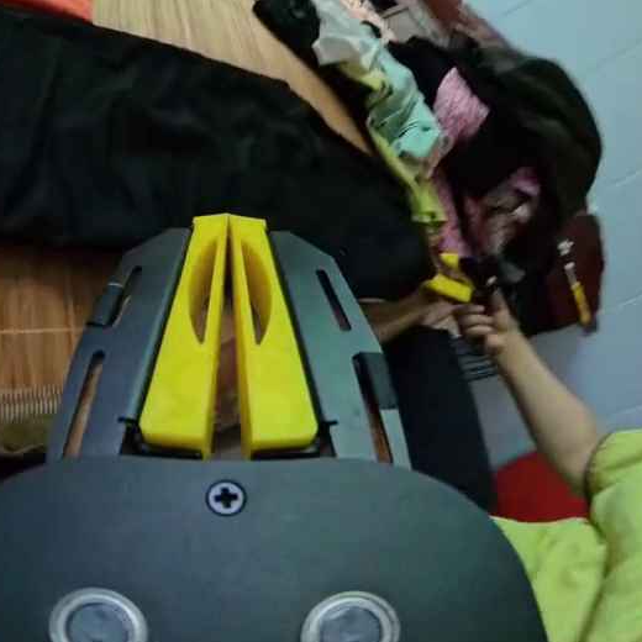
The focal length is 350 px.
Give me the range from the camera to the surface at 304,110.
approx. 40.9 cm

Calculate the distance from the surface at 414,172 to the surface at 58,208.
approx. 66.9 cm

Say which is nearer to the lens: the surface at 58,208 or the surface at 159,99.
the surface at 58,208

